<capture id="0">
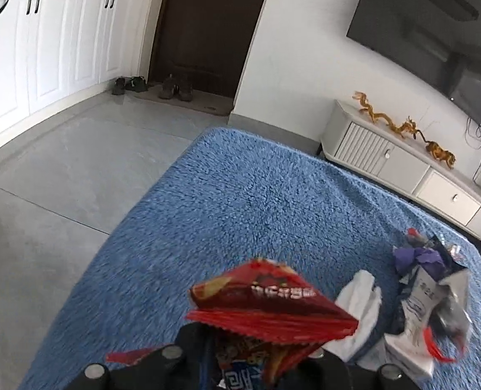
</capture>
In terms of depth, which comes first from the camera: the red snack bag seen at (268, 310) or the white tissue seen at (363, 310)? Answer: the red snack bag
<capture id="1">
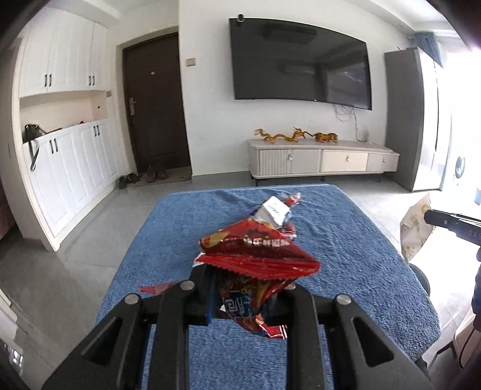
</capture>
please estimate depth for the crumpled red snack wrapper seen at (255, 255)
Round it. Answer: roughly 3 in
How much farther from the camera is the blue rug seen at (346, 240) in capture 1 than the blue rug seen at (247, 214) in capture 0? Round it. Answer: 4 in
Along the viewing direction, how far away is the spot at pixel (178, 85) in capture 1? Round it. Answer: roughly 74 in
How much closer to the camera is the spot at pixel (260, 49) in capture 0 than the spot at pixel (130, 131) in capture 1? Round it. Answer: 28 in
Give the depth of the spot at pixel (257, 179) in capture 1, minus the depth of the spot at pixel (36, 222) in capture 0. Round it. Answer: 37 in
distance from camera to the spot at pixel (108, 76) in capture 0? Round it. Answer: roughly 70 in
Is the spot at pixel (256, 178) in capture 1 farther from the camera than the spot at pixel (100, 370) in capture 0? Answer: yes
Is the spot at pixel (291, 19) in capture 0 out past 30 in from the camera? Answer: yes
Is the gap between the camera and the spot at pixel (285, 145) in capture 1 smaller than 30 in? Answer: no
